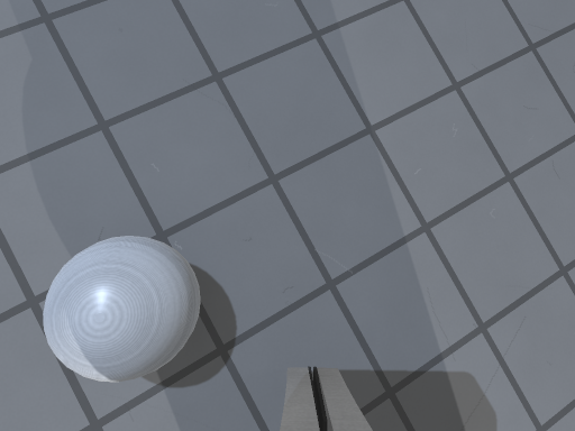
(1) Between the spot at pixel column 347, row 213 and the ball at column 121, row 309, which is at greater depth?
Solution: The spot at pixel column 347, row 213 is further.
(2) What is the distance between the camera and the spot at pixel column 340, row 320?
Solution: Around 12.2 cm.
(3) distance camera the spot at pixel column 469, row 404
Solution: Roughly 12.5 cm.
